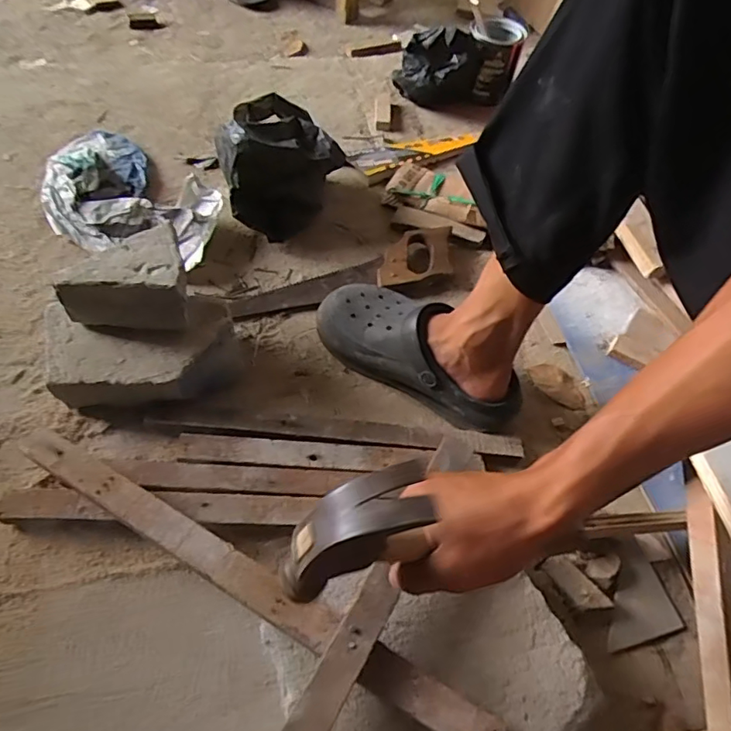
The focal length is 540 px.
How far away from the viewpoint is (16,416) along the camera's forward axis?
619 millimetres

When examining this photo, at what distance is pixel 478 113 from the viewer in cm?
104.0

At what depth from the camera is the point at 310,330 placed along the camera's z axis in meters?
0.722

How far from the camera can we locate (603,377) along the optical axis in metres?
0.712

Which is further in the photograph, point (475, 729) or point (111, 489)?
point (111, 489)

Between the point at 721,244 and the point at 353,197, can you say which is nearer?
the point at 721,244

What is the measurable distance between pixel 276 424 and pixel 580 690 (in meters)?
0.382

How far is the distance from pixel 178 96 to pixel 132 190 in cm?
29.6

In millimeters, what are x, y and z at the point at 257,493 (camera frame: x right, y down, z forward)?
(-114, 135, 567)

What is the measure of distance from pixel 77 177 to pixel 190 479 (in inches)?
20.00

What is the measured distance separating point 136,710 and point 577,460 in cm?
43.8

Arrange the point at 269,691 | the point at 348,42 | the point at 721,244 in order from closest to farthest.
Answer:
1. the point at 721,244
2. the point at 269,691
3. the point at 348,42

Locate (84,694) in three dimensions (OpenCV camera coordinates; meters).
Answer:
(-0.248, 0.290, 0.475)

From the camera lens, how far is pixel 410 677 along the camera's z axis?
0.418 meters

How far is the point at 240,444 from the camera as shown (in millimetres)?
596

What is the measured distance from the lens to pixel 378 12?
139.1 cm

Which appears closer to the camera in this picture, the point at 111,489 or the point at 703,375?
the point at 703,375

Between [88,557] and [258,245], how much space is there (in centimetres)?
47.3

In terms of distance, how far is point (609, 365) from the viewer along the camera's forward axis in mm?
721

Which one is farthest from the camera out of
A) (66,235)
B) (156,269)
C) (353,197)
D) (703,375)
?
(353,197)

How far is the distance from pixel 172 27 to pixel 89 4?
199 mm

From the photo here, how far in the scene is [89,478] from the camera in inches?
19.75

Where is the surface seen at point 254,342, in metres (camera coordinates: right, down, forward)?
(-0.147, -0.030, 0.710)
